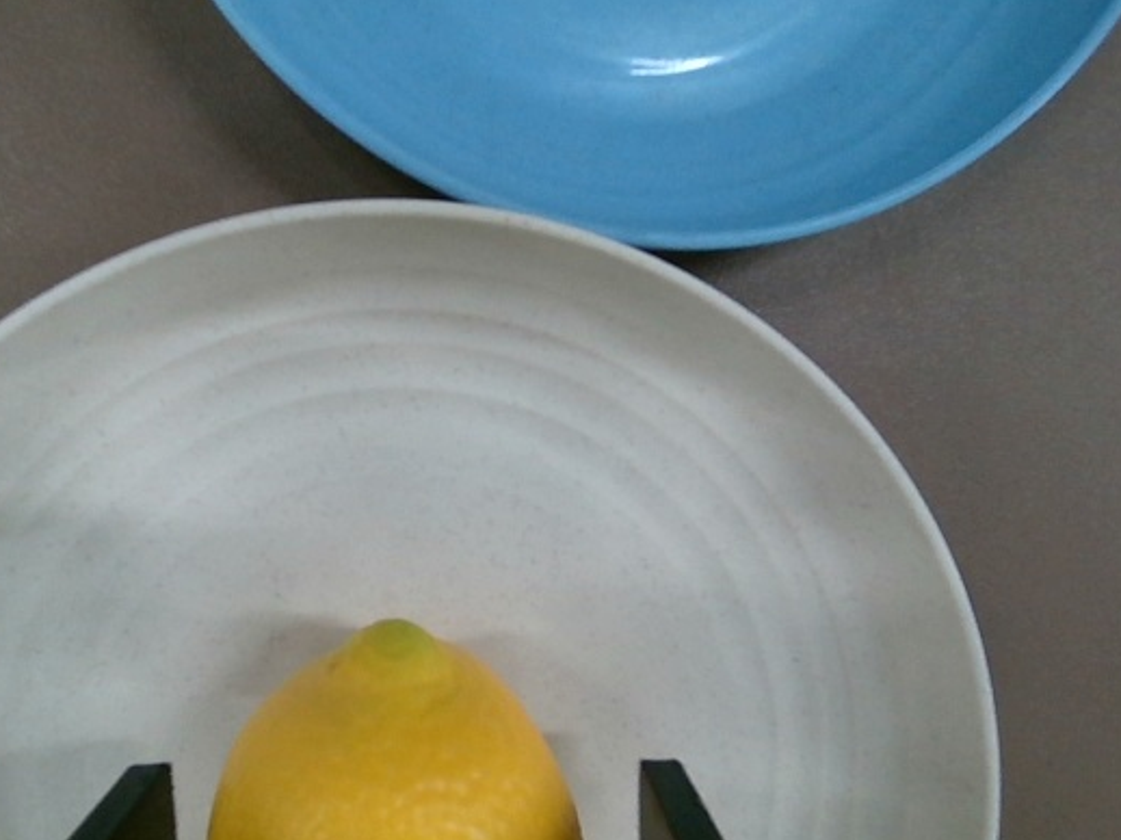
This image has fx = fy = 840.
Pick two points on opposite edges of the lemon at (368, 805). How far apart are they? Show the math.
Physical size ≈ 5.6 cm
Endpoints: (215, 805), (574, 805)
Apparent size = 574 − 215 = 359 px
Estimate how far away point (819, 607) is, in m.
0.163
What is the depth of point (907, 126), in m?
0.157
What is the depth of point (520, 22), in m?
0.162
